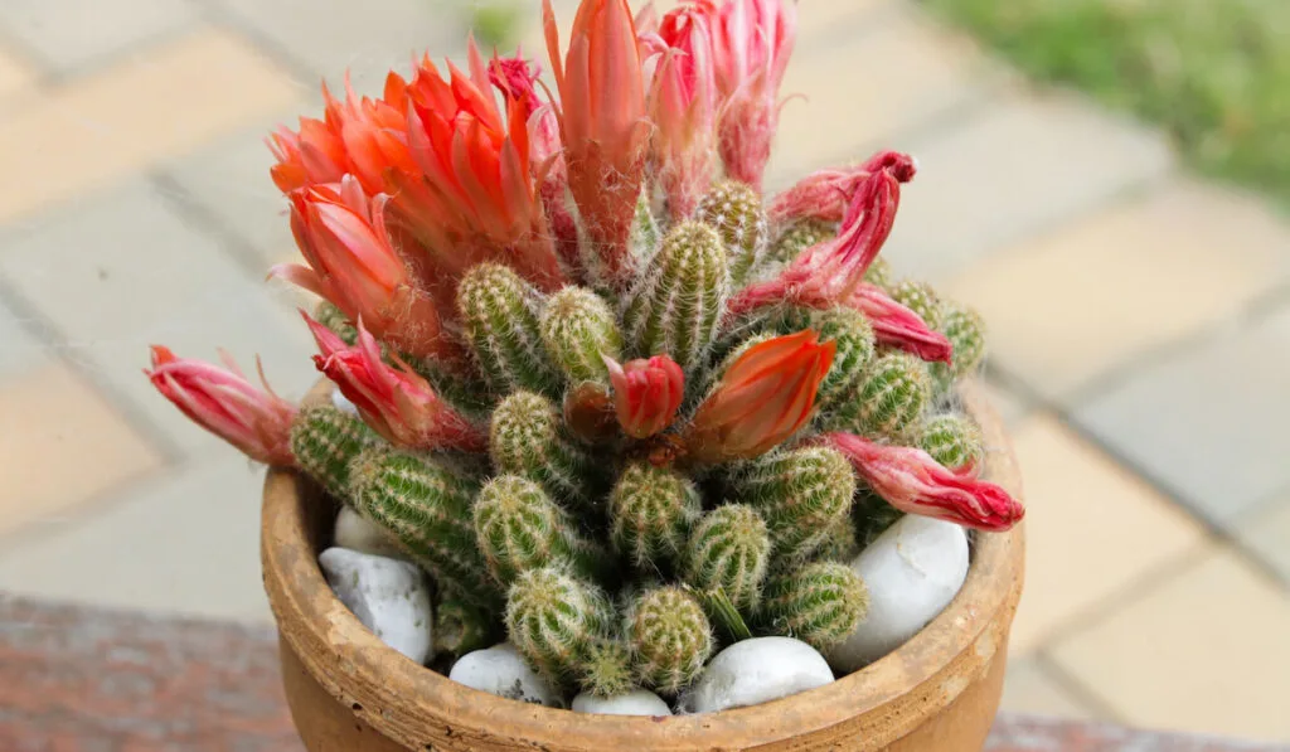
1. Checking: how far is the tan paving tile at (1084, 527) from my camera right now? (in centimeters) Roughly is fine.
85
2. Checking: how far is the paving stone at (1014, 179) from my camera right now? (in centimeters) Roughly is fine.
104
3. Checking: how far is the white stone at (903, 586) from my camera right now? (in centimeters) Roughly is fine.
43
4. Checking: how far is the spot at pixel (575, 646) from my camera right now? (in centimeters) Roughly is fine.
42
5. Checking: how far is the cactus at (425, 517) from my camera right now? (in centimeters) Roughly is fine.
43
